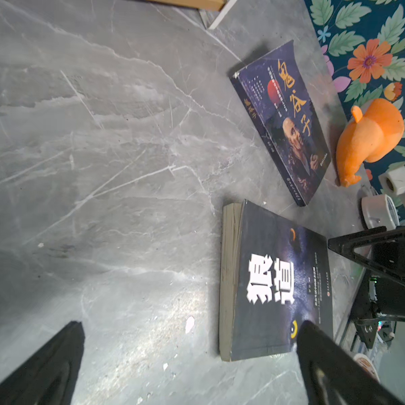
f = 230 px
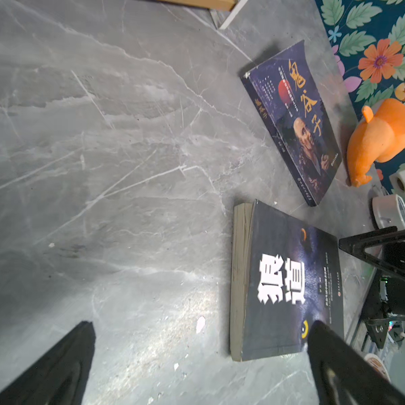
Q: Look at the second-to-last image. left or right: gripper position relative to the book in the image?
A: left
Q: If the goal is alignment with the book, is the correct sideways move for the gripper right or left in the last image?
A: right
